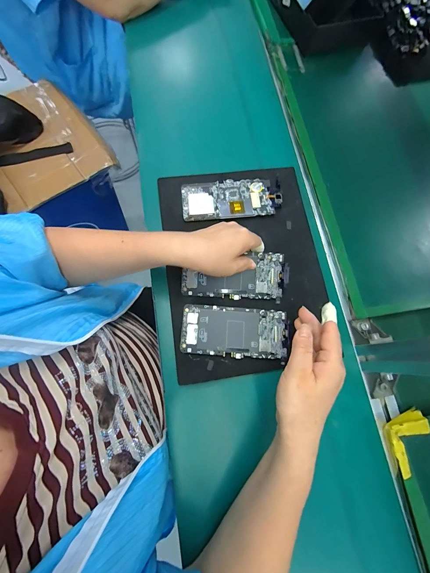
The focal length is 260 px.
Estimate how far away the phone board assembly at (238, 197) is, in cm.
46.5
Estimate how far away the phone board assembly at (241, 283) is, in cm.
40.6
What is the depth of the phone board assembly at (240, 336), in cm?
39.7
